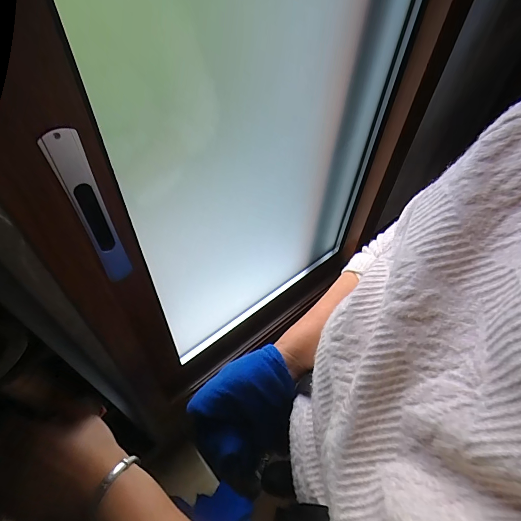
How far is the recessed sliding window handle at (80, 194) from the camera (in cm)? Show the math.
Edges: (52, 130), (126, 276)
Actual size ~ 17.0 cm
Size in the image = sqrt((126 - 52)**2 + (276 - 130)**2) = 164 px
Focal length ~ 330 px
Depth = focal length * actual size / size in the image = 330 * 17.0 / 164 = 34.2 cm
